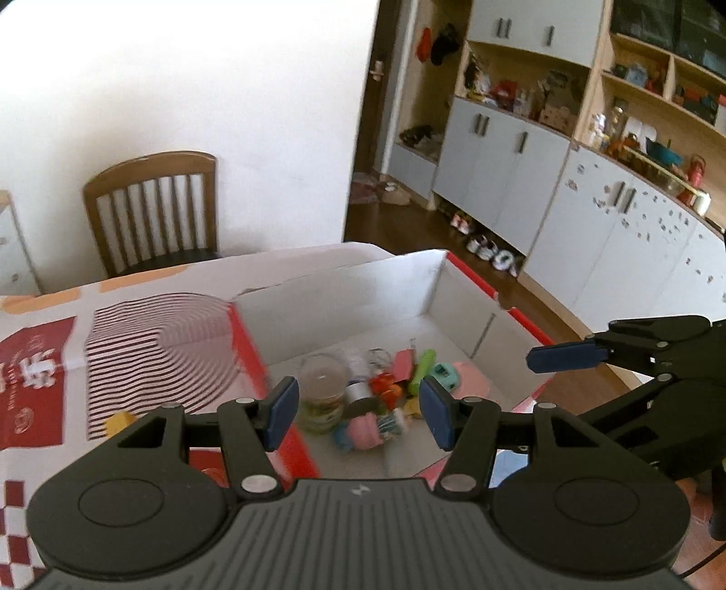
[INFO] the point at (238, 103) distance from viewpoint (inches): 35.5
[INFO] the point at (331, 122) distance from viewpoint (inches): 43.3
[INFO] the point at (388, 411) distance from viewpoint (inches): 12.8
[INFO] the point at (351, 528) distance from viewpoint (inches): 1.9
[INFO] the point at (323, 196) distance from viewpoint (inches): 50.8
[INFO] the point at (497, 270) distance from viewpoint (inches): 83.9
